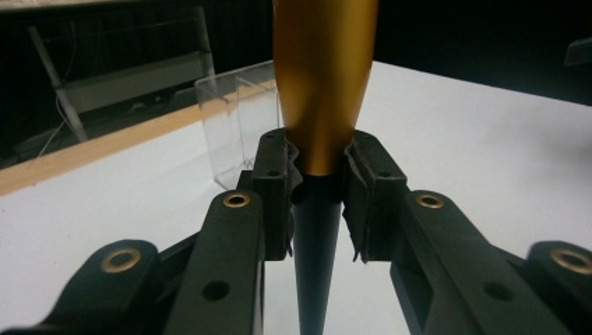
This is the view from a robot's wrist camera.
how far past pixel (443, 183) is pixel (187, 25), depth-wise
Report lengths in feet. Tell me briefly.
Around 4.7 feet deeper.
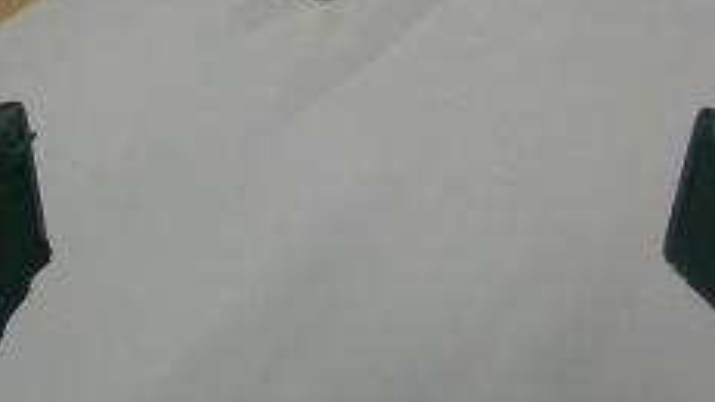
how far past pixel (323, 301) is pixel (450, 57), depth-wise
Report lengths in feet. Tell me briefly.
Around 0.2 feet deeper.
